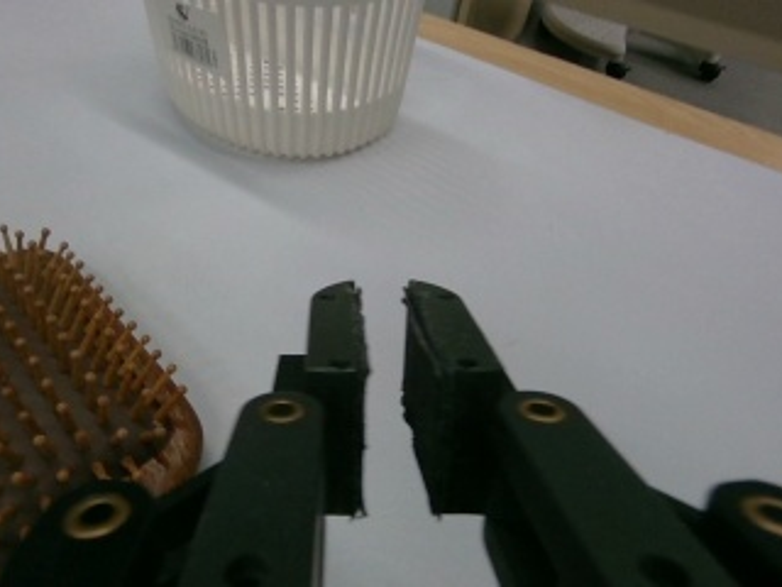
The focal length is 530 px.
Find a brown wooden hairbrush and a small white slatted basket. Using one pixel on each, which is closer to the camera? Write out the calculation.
Brown wooden hairbrush: pixel (3, 395), depth: about 16.2 cm
Small white slatted basket: pixel (284, 67), depth: about 24.9 cm
Depths: 16.2 < 24.9
Closer: brown wooden hairbrush
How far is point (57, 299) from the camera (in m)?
0.187
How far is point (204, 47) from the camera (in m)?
0.251
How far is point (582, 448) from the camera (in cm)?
6.3
